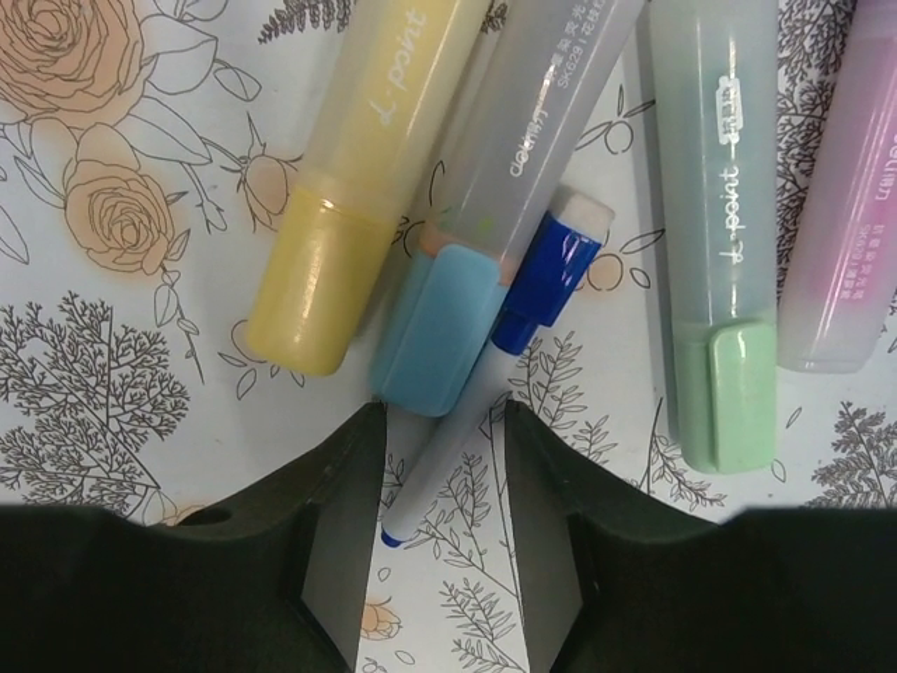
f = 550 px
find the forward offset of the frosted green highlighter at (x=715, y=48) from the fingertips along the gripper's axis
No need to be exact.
~35 millimetres
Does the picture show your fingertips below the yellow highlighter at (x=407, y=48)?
Yes
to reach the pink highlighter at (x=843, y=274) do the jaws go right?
Yes
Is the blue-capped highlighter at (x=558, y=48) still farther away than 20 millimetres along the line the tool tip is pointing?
Yes
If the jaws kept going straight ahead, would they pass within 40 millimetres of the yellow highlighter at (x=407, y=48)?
No
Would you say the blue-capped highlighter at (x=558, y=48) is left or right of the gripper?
Right
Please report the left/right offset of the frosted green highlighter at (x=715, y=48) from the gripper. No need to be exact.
55 millimetres to the right
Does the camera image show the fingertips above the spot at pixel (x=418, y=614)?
Yes
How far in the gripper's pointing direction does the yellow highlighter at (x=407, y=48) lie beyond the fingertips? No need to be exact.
~30 millimetres
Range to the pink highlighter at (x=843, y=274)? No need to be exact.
~123 millimetres
